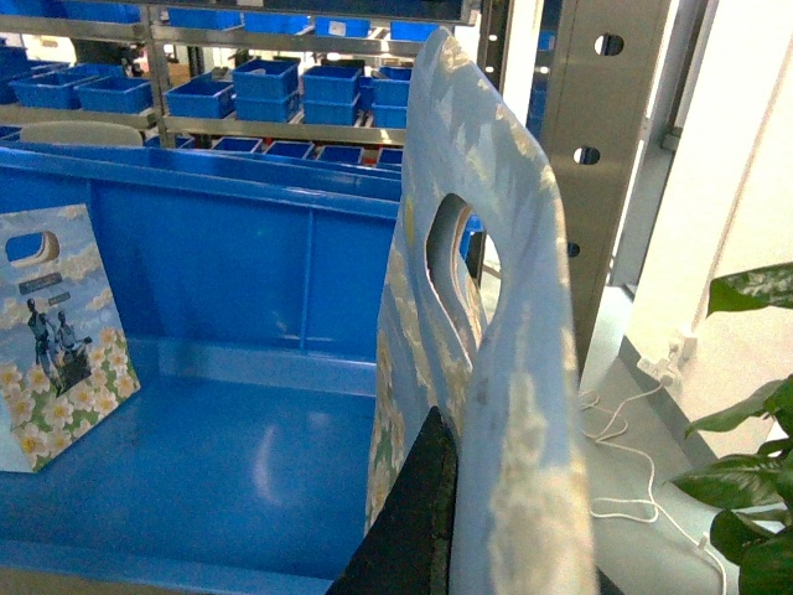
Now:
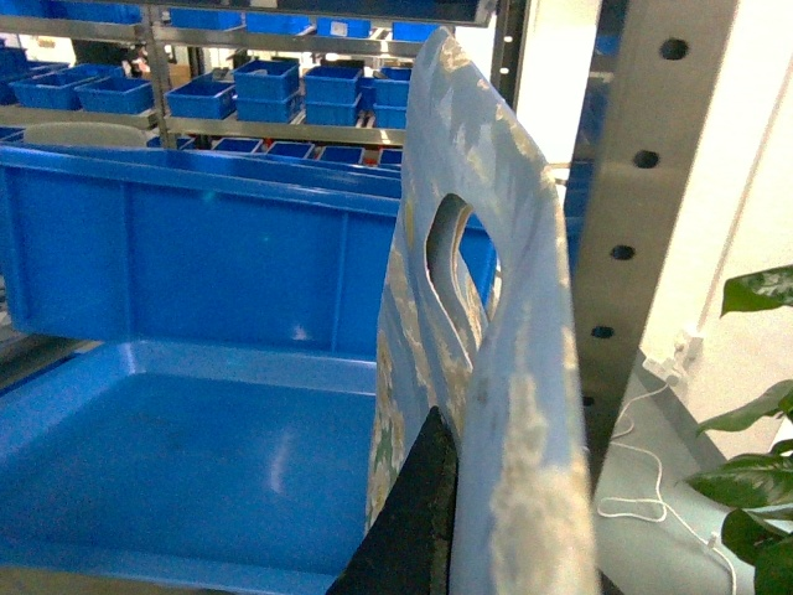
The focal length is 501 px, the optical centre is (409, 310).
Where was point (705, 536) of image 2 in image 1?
[696, 536]
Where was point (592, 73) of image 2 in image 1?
[536, 69]
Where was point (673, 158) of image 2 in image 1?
[614, 154]
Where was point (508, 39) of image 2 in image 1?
[493, 37]
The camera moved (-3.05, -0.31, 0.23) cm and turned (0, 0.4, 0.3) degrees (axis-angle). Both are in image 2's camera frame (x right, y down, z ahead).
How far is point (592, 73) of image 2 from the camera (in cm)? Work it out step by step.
In image 1: (536, 69)
Lens distortion: small
Corrected for the turn = (536, 69) rotated by (0, -0.4, -0.3) degrees = (531, 69)
Parallax in x = 531 - 592 = -61 px
Pixels from centre = 531 - 409 = 122 px
Depth = (focal length · move right - pixels from centre · move ahead) / parallax = (501 · (-3.05) - 122 · 0.23) / (-61) = (-1528.05 - 28.06) / (-61) = -1556.11 / (-61) = 25.5 cm
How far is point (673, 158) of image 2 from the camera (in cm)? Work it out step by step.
In image 1: (614, 154)
Lens distortion: small
Corrected for the turn = (614, 154) rotated by (0, -0.4, -0.3) degrees = (609, 153)
Parallax in x = 609 - 673 = -64 px
Pixels from centre = 609 - 409 = 200 px
Depth = (focal length · move right - pixels from centre · move ahead) / parallax = (501 · (-3.05) - 200 · 0.23) / (-64) = (-1528.05 - 46) / (-64) = -1574.05 / (-64) = 24.6 cm
